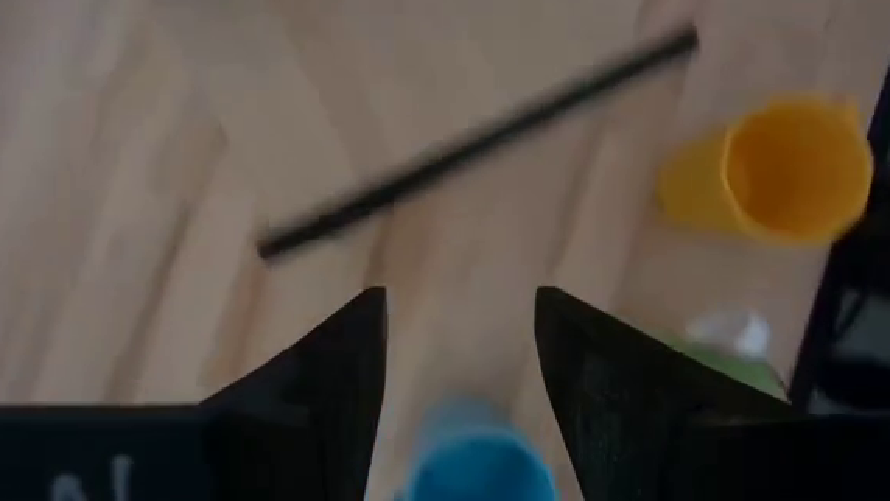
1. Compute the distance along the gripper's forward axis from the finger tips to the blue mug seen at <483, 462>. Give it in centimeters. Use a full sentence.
Measured along the approach axis, the fingertips are short of the blue mug seen at <483, 462> by 16.5 centimeters.
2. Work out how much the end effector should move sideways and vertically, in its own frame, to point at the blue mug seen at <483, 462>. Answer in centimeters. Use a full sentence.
In the gripper's own frame, pointing the fingers straight at the blue mug seen at <483, 462> calls for a shift of 3.0 centimeters to the right and 20.8 centimeters down.
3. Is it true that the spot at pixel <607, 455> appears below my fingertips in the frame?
Yes.
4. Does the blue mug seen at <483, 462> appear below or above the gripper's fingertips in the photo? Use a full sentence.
The blue mug seen at <483, 462> appears below the gripper's fingertips in the photo.
